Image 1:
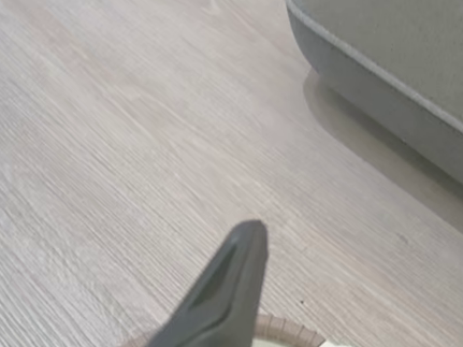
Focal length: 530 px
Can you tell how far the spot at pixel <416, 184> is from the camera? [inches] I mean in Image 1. Estimated at 21.2in.
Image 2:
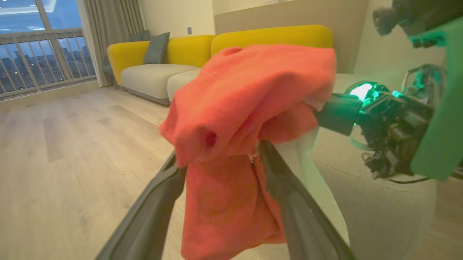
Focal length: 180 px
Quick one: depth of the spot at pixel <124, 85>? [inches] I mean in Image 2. I'd say 98.7in.
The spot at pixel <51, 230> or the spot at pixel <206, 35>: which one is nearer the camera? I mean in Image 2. I'd say the spot at pixel <51, 230>.
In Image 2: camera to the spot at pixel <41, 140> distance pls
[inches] Its depth is about 55.8in.
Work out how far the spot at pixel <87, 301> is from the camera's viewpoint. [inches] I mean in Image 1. 17.6in.
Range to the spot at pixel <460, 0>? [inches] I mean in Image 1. The camera is 14.8in from the spot at pixel <460, 0>.
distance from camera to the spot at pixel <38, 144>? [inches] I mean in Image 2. 53.2in, roughly.
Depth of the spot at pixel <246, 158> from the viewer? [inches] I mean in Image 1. 21.9in from the camera.
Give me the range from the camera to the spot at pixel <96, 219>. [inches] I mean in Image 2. It's 28.5in away.
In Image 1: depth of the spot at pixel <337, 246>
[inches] 19.1in or so.
